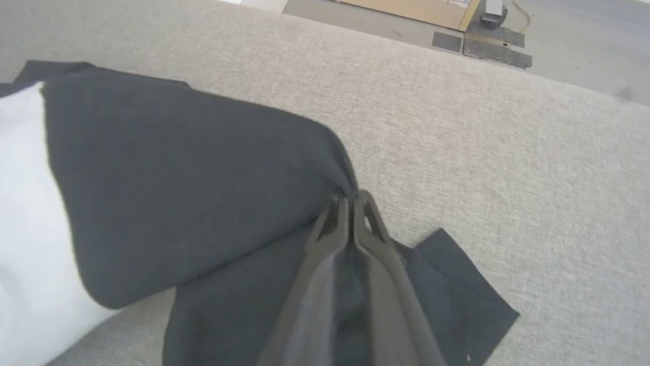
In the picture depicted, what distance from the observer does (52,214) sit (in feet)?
0.517

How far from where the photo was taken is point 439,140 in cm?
22.3

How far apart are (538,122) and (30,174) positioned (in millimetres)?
350

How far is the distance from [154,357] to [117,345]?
0.024 m

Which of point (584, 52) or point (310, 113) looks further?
point (584, 52)

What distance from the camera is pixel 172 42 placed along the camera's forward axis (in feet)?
0.867

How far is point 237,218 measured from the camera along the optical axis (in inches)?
6.33

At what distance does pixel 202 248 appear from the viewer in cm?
16.0

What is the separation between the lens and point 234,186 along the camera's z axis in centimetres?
16.3

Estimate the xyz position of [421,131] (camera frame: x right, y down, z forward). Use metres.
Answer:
(0.076, -0.041, 0.227)

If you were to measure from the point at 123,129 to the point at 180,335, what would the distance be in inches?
4.69

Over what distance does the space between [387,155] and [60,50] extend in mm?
305

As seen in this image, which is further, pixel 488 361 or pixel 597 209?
pixel 597 209

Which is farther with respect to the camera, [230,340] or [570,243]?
[570,243]

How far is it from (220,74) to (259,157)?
0.126 metres

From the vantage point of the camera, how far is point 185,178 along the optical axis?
16.5 centimetres

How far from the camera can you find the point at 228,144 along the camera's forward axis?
16.7cm

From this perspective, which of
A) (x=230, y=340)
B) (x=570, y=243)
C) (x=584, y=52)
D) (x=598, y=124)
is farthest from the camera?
(x=584, y=52)

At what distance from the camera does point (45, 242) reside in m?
0.151

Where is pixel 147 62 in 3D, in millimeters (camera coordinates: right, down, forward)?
(-154, -104, 253)

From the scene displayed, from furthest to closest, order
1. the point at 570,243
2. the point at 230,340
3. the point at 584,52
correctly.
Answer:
the point at 584,52
the point at 570,243
the point at 230,340

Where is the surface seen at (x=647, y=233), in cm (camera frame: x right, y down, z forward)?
(23.7, 3.8, 19.7)

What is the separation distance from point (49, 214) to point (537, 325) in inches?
11.26
